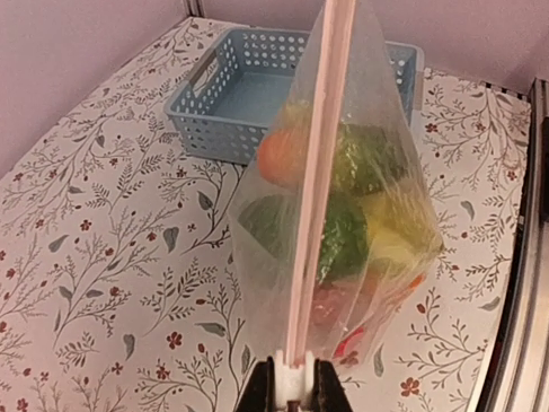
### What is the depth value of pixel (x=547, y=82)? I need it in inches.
around 21.1 in

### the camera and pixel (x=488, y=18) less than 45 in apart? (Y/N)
Y

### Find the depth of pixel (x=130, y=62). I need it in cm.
around 67.4 cm

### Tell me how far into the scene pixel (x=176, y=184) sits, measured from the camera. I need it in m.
around 0.477 m

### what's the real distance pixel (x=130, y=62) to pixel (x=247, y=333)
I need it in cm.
around 56.7 cm

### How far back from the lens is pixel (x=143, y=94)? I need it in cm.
around 60.2 cm

